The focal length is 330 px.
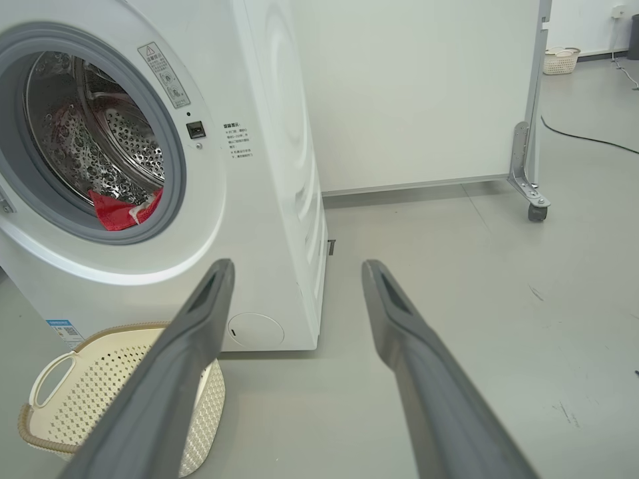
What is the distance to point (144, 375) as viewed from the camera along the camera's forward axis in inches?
2.70

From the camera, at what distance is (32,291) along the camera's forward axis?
0.602 meters

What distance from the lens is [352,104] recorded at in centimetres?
98.5

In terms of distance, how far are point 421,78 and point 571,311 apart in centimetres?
67.0

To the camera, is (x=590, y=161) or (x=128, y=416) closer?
(x=128, y=416)

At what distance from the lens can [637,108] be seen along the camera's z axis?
166.3 cm

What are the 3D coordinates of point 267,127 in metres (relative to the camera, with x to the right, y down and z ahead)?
(-0.070, -0.147, 0.441)

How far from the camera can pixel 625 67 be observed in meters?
2.369

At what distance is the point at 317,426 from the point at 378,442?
10.1 centimetres

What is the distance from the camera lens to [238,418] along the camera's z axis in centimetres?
57.0

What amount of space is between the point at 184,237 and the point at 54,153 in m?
0.354

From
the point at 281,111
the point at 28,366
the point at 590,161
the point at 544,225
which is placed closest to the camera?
the point at 281,111

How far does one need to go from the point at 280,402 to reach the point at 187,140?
0.475m

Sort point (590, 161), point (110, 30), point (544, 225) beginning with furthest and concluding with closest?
point (590, 161), point (544, 225), point (110, 30)

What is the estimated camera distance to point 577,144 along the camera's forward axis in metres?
1.417

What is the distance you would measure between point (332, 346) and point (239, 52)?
54.8cm

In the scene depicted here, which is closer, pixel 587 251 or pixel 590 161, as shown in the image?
pixel 587 251

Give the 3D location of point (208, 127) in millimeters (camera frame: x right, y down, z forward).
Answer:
(-149, -150, 440)

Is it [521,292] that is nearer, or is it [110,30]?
[110,30]

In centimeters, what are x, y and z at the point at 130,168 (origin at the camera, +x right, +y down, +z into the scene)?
(-45.1, -17.1, 75.8)

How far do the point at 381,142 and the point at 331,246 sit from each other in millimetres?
346

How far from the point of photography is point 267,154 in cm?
44.3

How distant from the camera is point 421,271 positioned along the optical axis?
0.873 metres
